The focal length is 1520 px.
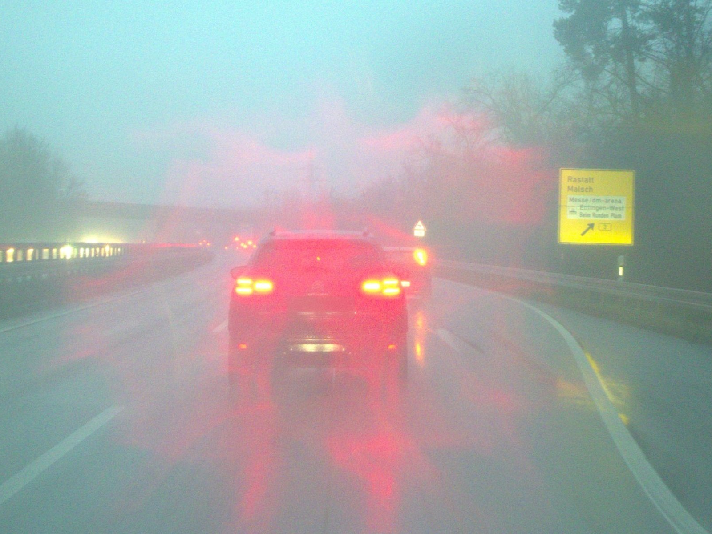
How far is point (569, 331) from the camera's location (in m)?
45.1

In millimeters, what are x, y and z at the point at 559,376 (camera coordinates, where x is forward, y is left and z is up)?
(45212, -6027, -3224)

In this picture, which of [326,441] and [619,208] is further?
[619,208]

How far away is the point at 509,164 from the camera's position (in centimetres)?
4517

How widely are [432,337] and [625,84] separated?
31952 mm

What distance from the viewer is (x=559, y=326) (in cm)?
4517

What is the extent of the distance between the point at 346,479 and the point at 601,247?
105ft

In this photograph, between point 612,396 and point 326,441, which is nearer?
point 326,441

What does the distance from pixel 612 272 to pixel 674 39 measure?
276 inches

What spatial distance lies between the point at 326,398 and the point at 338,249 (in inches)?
54.1

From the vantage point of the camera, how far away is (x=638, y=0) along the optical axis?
44293mm

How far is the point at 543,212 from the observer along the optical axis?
45.2 m

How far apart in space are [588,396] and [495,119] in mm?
8608

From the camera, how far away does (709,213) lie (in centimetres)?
4455

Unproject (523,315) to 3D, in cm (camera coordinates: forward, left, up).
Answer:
(4528, -498, -144)

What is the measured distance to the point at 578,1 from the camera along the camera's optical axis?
146ft

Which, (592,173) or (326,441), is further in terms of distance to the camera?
(592,173)

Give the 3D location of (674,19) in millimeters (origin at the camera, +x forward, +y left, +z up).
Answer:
(44277, -9292, 7164)

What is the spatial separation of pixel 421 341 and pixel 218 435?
2071mm

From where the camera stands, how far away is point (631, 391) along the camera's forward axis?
45.0m

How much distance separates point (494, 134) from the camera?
4509 centimetres
